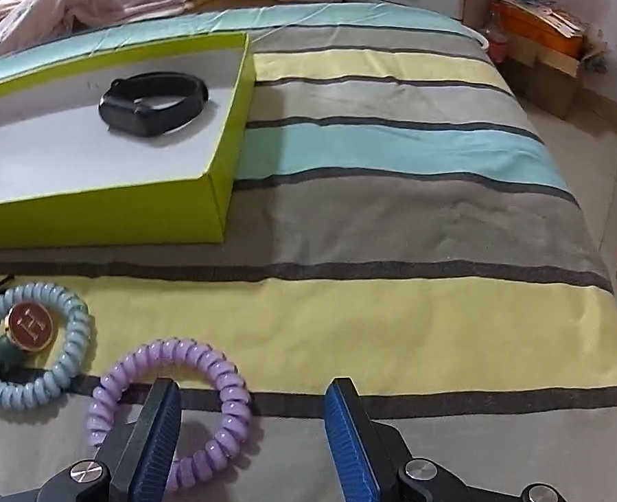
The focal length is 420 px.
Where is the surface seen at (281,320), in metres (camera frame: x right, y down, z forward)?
(-0.009, 0.024, 0.144)

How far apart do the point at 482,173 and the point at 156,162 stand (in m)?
0.160

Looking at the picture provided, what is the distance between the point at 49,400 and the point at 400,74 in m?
0.267

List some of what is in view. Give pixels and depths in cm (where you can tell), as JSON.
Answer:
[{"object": "light-blue coil band", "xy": [30, 349]}, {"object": "striped cloth", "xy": [390, 250], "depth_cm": 16.2}, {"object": "lime-green box lid", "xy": [47, 226], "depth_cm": 15.4}, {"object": "black wristband", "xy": [154, 102]}, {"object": "purple coil band", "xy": [212, 408]}]

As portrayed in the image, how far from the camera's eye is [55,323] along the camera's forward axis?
14.2 cm

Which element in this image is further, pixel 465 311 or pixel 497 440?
pixel 465 311

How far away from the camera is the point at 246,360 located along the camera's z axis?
0.440ft

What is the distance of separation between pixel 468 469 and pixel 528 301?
0.068 m

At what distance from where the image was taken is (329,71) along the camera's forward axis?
263mm

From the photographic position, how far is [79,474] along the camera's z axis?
2.58 inches

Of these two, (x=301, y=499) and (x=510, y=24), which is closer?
(x=301, y=499)

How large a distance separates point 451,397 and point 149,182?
0.125 metres

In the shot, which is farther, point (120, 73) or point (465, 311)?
point (120, 73)

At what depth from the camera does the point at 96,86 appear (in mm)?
255

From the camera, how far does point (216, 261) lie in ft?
0.530

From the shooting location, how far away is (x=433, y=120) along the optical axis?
0.223 m

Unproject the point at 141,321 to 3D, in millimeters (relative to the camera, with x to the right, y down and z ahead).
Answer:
(-61, 25, 144)

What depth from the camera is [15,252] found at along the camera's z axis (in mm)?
168
